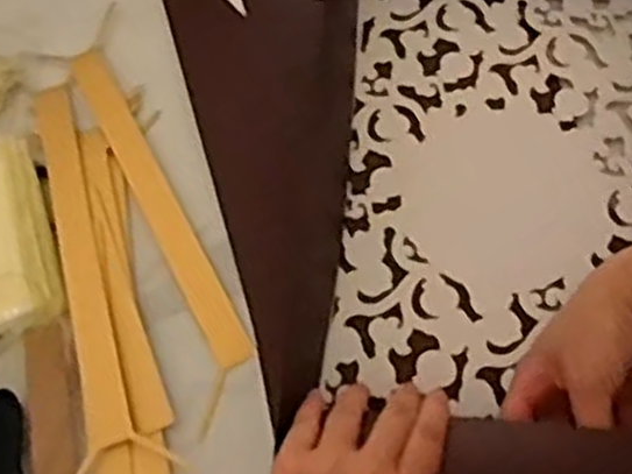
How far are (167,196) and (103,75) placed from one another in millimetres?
122

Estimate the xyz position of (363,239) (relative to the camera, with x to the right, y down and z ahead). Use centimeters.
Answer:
(3.3, 0.1, 62.3)

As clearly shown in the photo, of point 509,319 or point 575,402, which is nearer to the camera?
point 575,402

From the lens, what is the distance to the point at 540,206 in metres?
0.618

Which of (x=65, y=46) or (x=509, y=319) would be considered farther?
(x=65, y=46)

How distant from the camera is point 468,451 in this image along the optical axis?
520 mm

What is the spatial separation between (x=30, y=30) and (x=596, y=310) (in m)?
0.486

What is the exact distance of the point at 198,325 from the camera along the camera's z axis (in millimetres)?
615

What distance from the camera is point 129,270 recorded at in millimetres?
628

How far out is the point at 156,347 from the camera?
23.91 inches

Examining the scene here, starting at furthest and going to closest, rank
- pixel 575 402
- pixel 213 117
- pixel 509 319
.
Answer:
1. pixel 213 117
2. pixel 509 319
3. pixel 575 402

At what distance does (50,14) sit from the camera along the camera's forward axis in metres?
0.729

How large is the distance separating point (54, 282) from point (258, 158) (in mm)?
159

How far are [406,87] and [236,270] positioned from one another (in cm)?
18.3

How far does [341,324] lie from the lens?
0.603 metres

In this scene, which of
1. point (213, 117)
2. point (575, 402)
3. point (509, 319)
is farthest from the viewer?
point (213, 117)

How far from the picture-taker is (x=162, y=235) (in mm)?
639

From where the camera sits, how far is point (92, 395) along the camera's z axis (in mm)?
591

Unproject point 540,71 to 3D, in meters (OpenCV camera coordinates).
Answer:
(0.168, -0.123, 0.655)

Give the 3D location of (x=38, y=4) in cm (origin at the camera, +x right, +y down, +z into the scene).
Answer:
(-22.6, -19.1, 73.6)

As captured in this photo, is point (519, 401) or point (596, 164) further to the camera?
point (596, 164)

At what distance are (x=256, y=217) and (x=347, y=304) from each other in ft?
0.296

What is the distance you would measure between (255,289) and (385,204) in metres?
0.106
